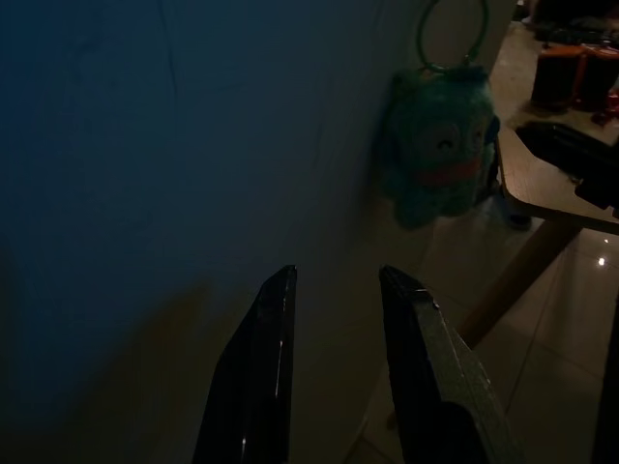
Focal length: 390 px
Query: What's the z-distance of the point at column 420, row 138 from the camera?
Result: 21.1 centimeters
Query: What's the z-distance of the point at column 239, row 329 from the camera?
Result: 8.4 centimeters
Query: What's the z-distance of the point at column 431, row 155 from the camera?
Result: 21.5 centimeters
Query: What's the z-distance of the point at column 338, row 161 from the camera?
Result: 19.3 centimeters
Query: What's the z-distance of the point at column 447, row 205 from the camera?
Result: 24.1 centimeters
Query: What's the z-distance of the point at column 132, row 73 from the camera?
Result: 8.3 centimeters
